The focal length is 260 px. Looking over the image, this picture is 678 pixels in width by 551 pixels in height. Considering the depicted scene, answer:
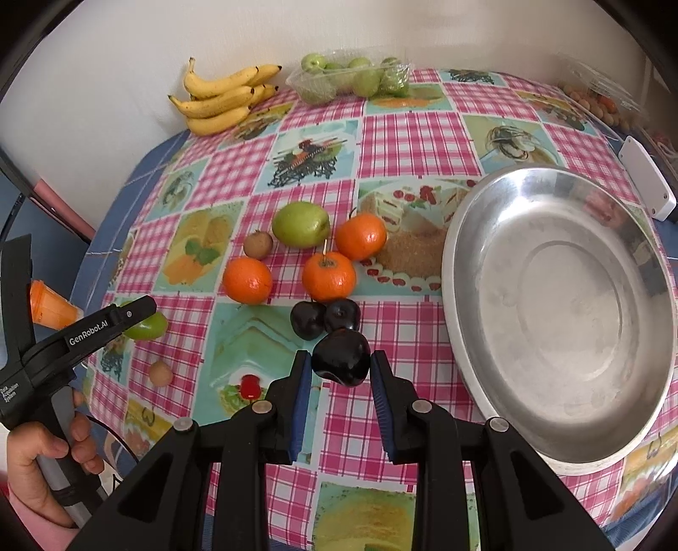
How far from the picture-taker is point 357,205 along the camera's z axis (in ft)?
0.726

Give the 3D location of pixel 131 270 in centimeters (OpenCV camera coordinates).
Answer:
(-31.3, -3.2, 30.2)

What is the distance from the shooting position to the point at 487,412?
0.106m

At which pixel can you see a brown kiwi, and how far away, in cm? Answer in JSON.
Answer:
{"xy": [257, 245], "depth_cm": 20.9}

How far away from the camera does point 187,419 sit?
6.6 cm

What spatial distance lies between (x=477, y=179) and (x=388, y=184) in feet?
0.280

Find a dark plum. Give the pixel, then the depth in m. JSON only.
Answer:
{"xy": [341, 358], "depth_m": 0.114}

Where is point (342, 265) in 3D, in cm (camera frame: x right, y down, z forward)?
(0.3, -1.7, 16.9)

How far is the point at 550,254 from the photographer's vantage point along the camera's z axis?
0.507 ft

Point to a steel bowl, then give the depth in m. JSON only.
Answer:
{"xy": [449, 271], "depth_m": 0.143}

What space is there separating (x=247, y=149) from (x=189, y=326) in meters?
0.261

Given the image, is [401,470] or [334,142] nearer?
[401,470]

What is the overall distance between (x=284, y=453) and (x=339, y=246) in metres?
0.141

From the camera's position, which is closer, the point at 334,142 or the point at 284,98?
the point at 334,142

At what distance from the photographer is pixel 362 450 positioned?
0.143 m

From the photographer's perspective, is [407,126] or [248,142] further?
[248,142]

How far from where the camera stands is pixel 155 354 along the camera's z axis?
22.1 cm

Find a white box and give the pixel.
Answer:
[646,185]

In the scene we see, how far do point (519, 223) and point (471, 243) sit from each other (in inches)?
2.36

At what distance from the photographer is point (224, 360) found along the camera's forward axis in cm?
19.5

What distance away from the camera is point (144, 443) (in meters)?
0.180
